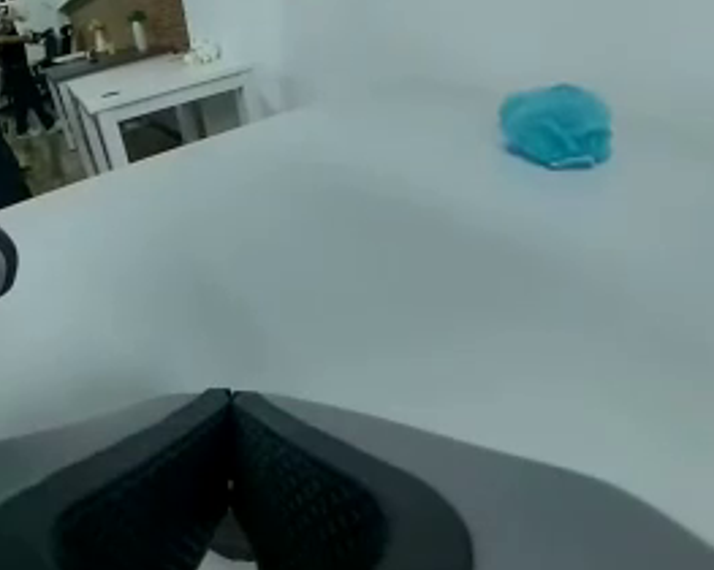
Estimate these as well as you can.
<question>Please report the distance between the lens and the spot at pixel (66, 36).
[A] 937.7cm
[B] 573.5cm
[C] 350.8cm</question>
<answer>[C]</answer>
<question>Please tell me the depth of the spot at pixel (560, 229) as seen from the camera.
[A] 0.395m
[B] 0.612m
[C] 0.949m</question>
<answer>[A]</answer>
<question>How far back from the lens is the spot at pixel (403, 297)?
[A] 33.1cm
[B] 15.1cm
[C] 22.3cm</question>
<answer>[A]</answer>
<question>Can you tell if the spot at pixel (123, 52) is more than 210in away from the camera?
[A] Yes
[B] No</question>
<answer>[B]</answer>
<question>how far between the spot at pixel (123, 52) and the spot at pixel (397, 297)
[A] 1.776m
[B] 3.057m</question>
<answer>[B]</answer>
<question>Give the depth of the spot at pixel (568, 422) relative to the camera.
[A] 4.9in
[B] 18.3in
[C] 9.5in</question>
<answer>[C]</answer>
